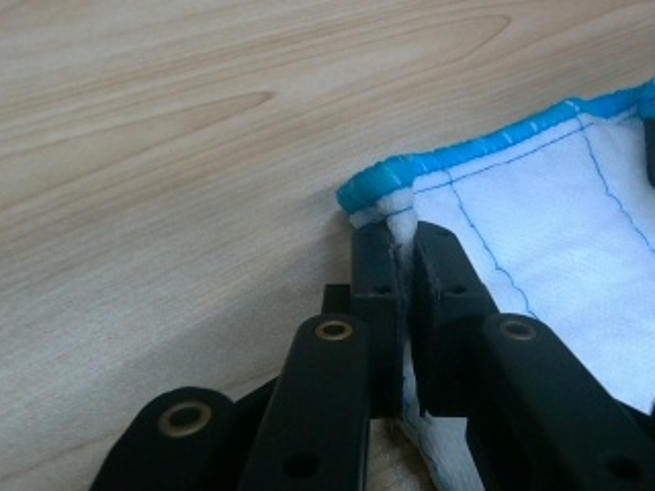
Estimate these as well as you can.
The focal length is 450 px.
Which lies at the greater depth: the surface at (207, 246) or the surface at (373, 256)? The surface at (207, 246), I'd say.
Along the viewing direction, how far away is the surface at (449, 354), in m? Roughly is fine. Roughly 0.07 meters.
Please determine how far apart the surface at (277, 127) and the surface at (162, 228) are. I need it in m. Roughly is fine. I'd say 0.04 meters.
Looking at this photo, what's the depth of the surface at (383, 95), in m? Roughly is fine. The depth is 0.14 meters.
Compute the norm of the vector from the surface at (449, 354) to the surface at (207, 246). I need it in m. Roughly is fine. My estimate is 0.07 meters.
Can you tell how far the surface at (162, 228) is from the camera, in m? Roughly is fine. Looks like 0.11 meters.
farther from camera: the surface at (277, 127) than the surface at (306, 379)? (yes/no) yes
